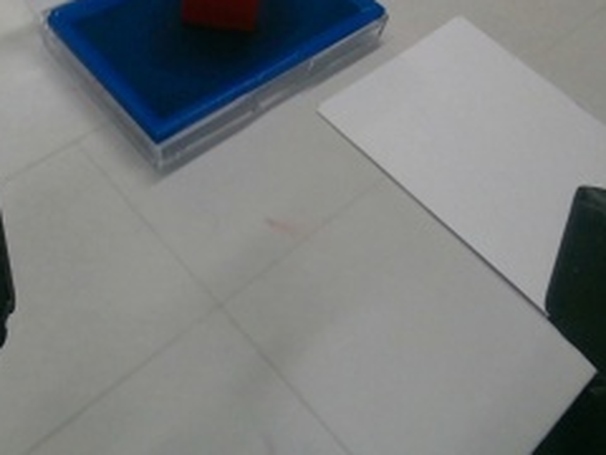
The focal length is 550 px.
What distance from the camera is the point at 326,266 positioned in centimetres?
21.1

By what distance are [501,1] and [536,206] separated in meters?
0.133

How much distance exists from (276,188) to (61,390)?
0.111 metres

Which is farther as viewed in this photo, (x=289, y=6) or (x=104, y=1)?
(x=289, y=6)

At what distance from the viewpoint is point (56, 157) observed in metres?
0.212

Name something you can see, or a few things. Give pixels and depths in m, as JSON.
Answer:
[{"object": "blue tray", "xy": [145, 59], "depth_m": 0.228}, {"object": "white card", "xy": [491, 157], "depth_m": 0.255}]

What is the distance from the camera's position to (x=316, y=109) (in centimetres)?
25.0

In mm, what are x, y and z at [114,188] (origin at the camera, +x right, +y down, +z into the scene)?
(-74, -15, 210)

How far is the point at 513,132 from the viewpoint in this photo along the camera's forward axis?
10.46 inches

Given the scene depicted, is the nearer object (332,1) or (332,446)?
(332,446)

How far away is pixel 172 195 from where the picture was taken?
0.700 ft

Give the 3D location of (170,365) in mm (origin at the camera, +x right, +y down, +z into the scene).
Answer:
(-45, 47, 180)

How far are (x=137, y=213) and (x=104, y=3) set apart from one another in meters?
0.102

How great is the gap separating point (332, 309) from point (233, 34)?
0.425ft

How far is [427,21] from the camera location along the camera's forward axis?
0.968 ft

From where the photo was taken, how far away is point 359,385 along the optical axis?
0.190m

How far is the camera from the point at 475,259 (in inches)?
8.89
